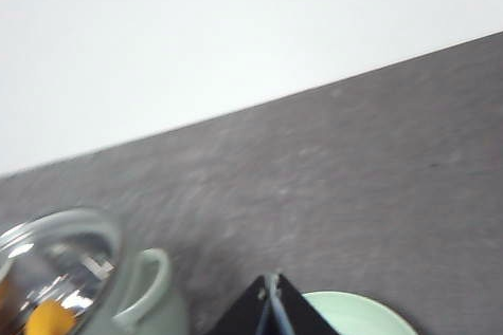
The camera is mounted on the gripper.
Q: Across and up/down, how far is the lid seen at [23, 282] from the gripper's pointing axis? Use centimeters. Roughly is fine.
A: 25 left, then 19 down
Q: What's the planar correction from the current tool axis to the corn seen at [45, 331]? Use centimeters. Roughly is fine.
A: 21 left, then 21 down
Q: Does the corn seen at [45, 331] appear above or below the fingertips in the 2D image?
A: below
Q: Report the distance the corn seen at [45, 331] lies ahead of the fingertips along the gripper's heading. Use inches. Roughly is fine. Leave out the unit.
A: 10
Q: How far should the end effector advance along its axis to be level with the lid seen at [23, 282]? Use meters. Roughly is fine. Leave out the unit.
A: 0.31
